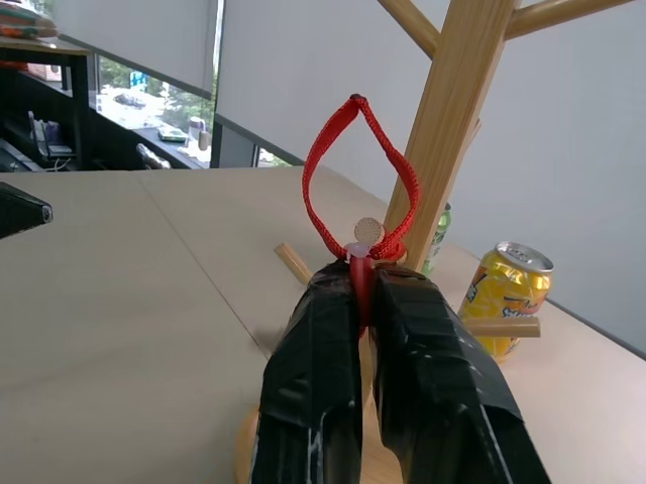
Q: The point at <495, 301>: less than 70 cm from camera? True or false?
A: true
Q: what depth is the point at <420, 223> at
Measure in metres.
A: ~0.167 m
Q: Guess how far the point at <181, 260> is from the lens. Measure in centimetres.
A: ~42.7 cm
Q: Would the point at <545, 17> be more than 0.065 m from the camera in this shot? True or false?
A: true
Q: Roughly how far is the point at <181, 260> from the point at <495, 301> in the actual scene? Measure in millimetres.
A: ~318 mm
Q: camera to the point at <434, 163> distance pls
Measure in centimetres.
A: ~16.2 cm
